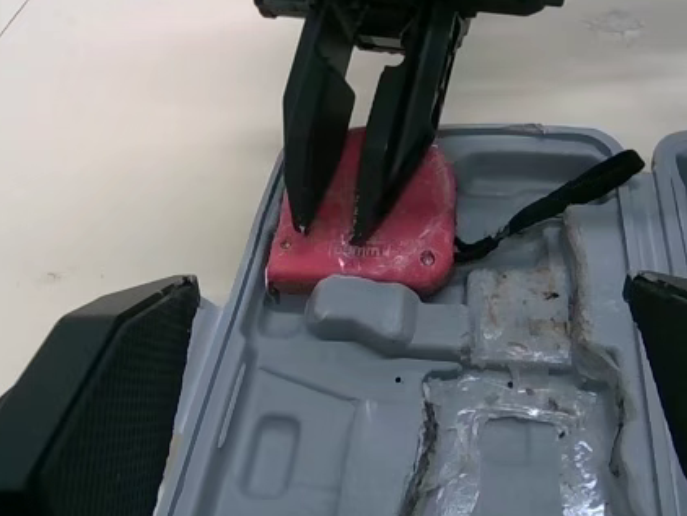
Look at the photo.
What's the camera's distance to point (565, 371) (inches)? Format: JSON
Answer:
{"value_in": 7.1}
From this vantage point, how far off is point (568, 443) (inches)? Format: JSON
Answer:
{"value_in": 6.7}
Estimate the camera's range to point (573, 238). Give it in inches. Format: JSON
Answer:
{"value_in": 8.2}
Roughly how far is point (518, 324) from point (565, 371) in the actual scene (inches)? Format: JSON
Answer:
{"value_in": 0.8}
I'd like the distance from the camera to point (518, 324). Give it in inches. Format: JSON
Answer:
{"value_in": 7.5}
distance camera point (321, 28)
Give it in inches. Format: JSON
Answer:
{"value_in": 7.5}
Need depth of point (311, 49) from the camera. Give it in inches. Format: JSON
Answer:
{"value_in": 7.5}
